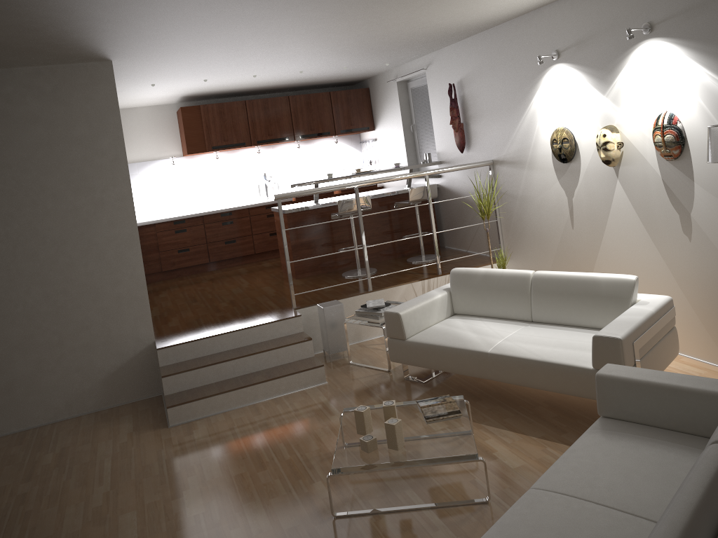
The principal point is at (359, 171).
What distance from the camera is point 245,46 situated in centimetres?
522

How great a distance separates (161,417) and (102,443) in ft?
1.49

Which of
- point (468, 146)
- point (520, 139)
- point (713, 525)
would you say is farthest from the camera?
point (468, 146)

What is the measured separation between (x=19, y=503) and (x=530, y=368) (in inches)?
125

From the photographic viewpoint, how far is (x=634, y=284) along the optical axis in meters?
3.96

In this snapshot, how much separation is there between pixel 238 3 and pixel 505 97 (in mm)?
3105

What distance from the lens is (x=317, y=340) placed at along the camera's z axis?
5629mm

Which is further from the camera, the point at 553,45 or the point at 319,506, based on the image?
the point at 553,45

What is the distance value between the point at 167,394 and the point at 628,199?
12.6 feet

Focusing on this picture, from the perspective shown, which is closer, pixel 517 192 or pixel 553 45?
pixel 553 45

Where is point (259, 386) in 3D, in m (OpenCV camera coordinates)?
(-0.76, 1.64, 4.68)

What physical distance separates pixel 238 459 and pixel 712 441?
2.79m

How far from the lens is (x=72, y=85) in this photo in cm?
493

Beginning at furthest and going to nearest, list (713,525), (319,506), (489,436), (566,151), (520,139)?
(520,139)
(566,151)
(489,436)
(319,506)
(713,525)

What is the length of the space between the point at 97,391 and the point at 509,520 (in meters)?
3.83

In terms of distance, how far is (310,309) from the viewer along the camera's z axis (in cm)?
561

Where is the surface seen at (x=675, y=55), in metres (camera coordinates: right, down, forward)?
(2.13, -0.78, 4.14)

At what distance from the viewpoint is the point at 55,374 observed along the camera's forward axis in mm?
4851

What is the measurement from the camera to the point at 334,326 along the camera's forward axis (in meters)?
5.36

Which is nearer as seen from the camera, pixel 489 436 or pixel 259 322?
pixel 489 436

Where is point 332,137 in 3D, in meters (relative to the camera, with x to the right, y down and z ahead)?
(-0.41, -0.51, 9.51)

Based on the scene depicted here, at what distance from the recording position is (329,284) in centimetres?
636

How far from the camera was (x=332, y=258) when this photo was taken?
7035mm
